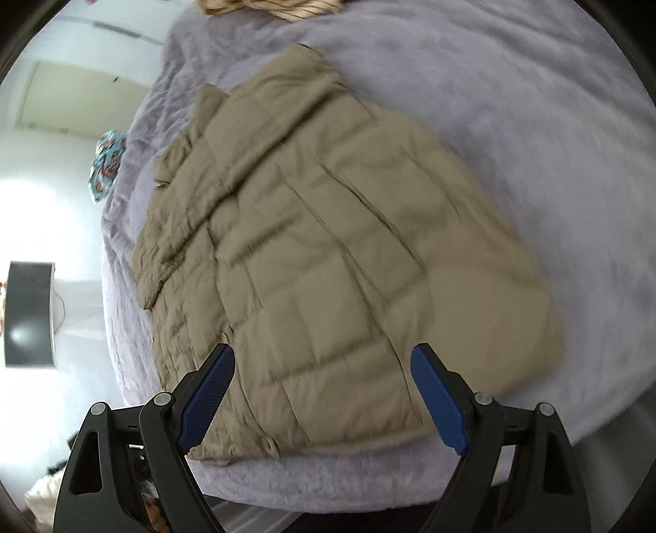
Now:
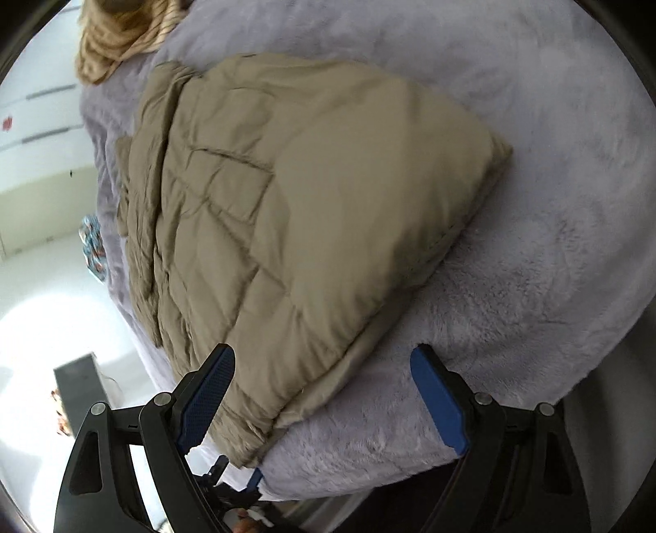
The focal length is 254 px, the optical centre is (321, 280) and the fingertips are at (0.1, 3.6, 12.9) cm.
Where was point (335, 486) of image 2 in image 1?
[316, 506]
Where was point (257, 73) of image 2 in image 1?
[456, 183]
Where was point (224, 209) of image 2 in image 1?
[365, 272]
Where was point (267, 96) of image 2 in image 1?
[450, 207]
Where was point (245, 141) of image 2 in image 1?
[411, 226]
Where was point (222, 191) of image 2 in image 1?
[371, 256]
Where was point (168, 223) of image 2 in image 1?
[262, 223]
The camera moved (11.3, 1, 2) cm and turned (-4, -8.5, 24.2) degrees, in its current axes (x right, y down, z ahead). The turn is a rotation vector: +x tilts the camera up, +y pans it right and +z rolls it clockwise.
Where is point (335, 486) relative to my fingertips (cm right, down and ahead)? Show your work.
Same point in image 1: (316, 506)
Lens distortion: too large to triangulate
Depth ≈ 18.8 cm
Right of the camera ≈ 1.4 cm
Down from the camera ≈ 20.4 cm
From the fingertips = (right, down, depth) − fingertips = (1.4, 20.4, 18.8) − (0.1, 3.6, 12.9) = (1.3, 16.8, 5.9) cm
Between the fingers? no
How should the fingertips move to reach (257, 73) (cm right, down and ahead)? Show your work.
Same point in image 1: (456, 183)
Lens distortion: too large to triangulate
Depth ≈ 11.5 cm
Right of the camera ≈ -4.0 cm
Down from the camera ≈ -13.0 cm
From the fingertips = (right, down, depth) − fingertips = (-4.0, -13.0, 11.5) − (0.1, 3.6, 12.9) = (-4.1, -16.6, -1.4) cm
Between the fingers? no
